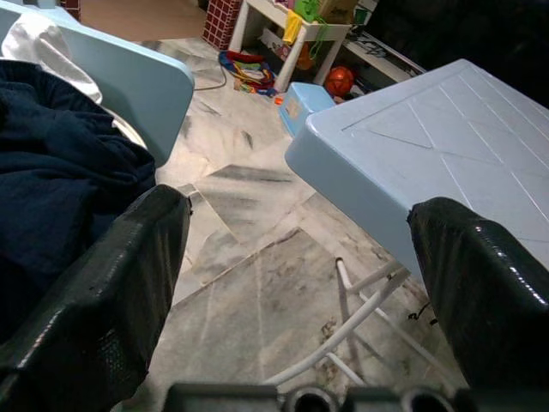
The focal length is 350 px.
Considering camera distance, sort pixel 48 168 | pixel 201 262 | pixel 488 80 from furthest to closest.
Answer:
pixel 201 262 > pixel 488 80 > pixel 48 168

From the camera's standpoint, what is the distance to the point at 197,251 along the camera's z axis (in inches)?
40.51

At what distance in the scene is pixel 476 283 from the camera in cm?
7.1

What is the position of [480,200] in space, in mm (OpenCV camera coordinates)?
(161, -1, 273)

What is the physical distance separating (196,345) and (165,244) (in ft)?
2.783

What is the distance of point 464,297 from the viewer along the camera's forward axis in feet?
0.246

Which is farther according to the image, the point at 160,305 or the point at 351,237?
the point at 351,237

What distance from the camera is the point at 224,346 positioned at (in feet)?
2.840

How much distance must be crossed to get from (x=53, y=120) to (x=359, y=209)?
0.772ft

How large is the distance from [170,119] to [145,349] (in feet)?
1.565

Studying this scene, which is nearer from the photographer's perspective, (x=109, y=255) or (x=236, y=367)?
(x=109, y=255)

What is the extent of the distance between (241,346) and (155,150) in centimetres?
57.3

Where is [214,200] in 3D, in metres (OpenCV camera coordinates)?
(-0.205, -0.004, 1.195)

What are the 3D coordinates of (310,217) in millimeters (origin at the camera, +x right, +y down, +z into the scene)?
(133, 60, 1316)

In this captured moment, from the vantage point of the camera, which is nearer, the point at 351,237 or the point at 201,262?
the point at 201,262

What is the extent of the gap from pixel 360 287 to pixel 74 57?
0.766 m

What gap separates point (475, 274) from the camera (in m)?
0.071

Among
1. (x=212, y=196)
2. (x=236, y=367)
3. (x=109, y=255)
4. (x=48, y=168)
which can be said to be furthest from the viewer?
(x=212, y=196)

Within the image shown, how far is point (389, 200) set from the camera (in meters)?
0.235

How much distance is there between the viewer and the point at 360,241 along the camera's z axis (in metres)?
1.331

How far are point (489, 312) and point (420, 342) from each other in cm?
119.9

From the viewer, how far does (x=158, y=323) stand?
8.1 centimetres

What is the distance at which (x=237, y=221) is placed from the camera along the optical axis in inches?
46.05
